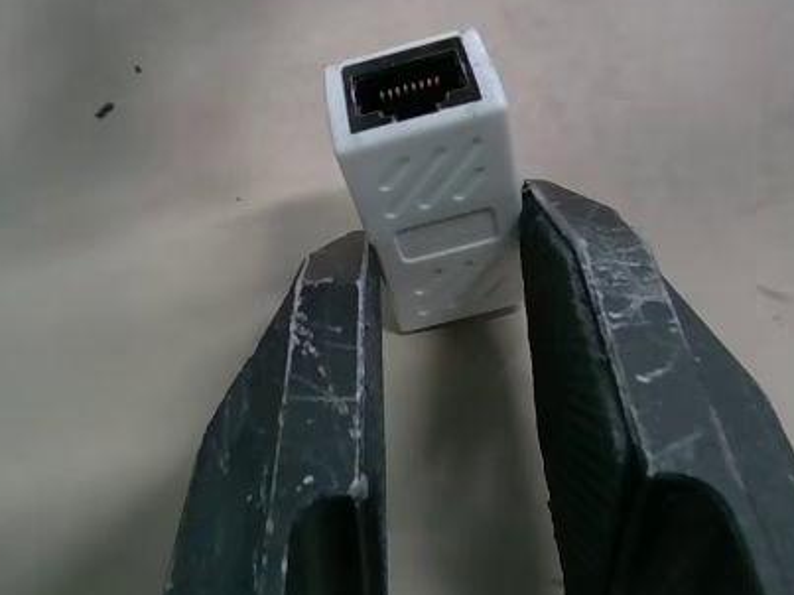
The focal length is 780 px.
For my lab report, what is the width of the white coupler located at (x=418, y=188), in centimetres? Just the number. 1.8
